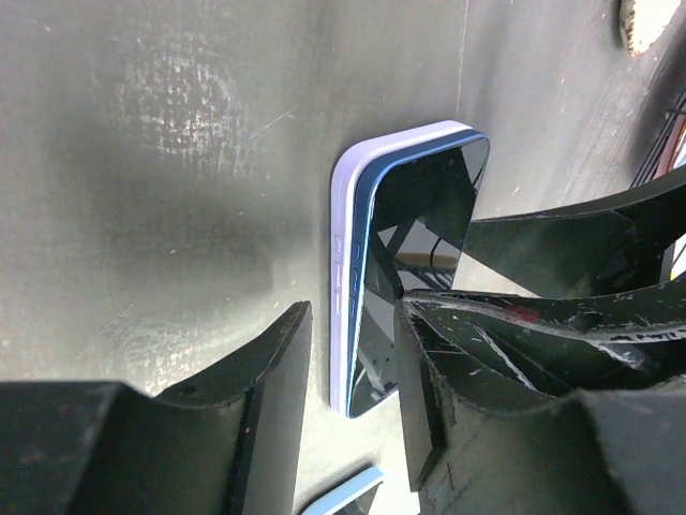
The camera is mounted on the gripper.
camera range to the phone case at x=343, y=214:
149 millimeters.
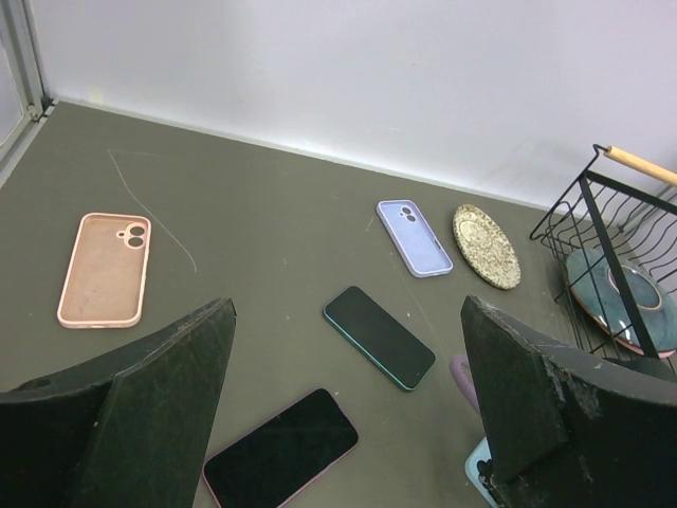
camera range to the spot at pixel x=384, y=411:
465 millimeters.
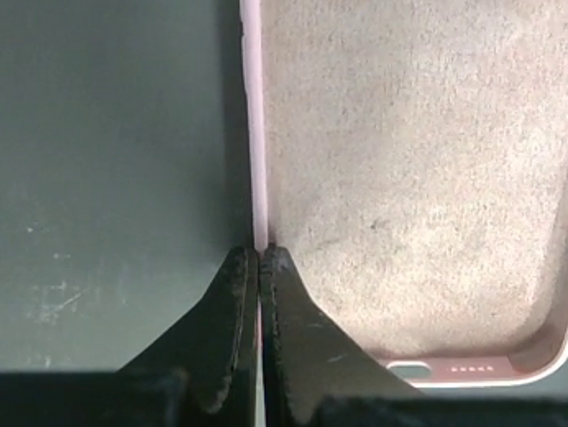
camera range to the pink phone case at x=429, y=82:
135 millimeters.
